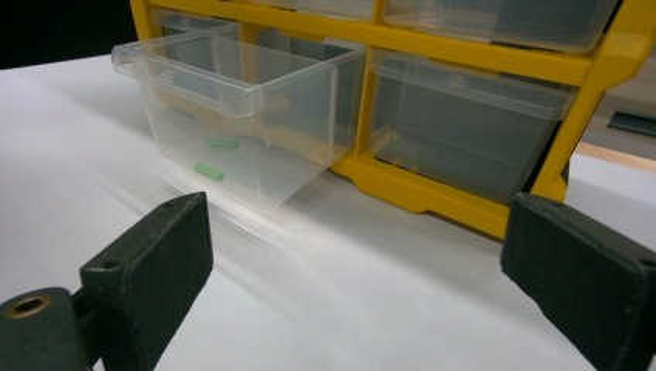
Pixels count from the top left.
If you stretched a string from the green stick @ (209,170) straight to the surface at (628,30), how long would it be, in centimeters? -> 23.0 cm.
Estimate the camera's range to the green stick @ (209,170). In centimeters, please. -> 22.2 cm.
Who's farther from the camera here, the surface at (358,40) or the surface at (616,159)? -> The surface at (616,159).
